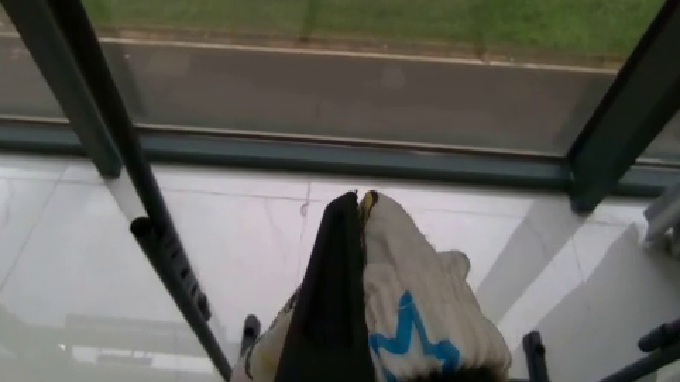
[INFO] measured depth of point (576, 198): 1.47 m
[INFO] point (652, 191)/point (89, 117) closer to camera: point (89, 117)
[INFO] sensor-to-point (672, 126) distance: 1.39 m
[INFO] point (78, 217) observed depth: 1.36 m
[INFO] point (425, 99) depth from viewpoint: 1.36 m
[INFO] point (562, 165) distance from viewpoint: 1.50 m
